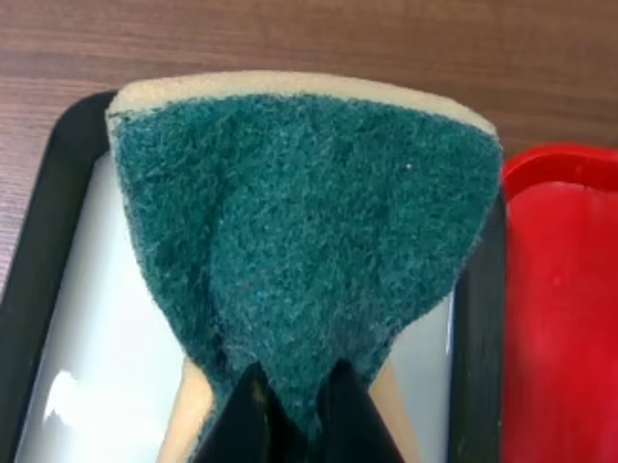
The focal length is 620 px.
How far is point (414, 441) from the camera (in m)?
0.244
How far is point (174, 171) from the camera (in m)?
0.082
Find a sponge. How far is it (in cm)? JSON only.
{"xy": [309, 182], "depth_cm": 8.6}
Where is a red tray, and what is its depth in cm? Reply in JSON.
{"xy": [615, 446], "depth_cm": 25.7}
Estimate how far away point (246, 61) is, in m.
0.313
